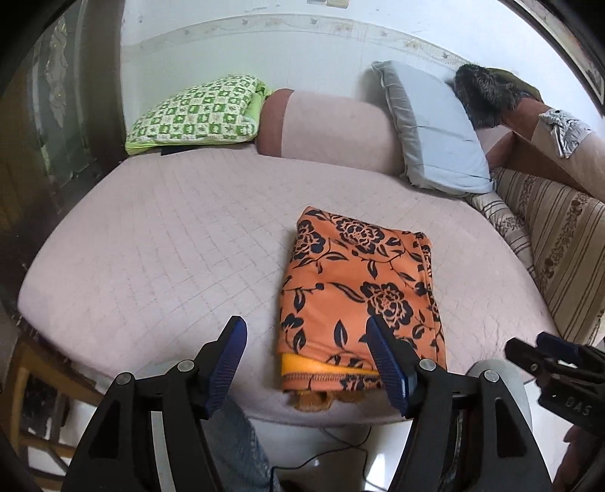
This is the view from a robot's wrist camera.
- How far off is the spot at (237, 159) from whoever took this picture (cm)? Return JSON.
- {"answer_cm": 68.5}
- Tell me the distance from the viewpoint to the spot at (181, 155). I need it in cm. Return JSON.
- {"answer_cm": 69.3}
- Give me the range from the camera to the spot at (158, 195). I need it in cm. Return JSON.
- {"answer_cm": 52.8}
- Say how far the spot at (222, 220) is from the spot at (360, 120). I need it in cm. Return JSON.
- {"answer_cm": 58.5}
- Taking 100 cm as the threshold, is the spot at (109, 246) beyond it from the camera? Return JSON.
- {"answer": false}
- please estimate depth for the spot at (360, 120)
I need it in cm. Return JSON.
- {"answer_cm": 70.6}
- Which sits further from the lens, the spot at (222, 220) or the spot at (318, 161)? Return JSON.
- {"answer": "spot at (318, 161)"}
